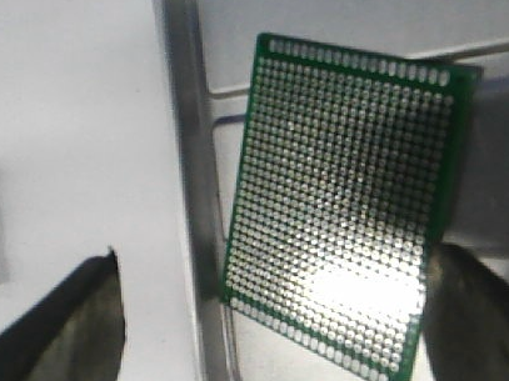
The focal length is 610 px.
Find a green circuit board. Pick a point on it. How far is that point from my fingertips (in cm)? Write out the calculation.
Where the fingertips would meet: at (275, 296), depth ≈ 11.7 cm
Green circuit board: at (354, 133), depth ≈ 15.2 cm
Forward = object depth - fingertip depth = 15.2 - 11.7 = 3.5 cm
Right of the fingertips ≈ 2.0 cm
Down from the fingertips ≈ -3.1 cm
Straight-line distance = sqrt(forward^2 + right^2 + down^2) = sqrt(3.5^2 + 2.0^2 + (-3.1)^2) = 5.1 cm
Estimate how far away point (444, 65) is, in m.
0.137
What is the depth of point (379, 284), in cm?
15.0
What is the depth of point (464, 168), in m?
0.137
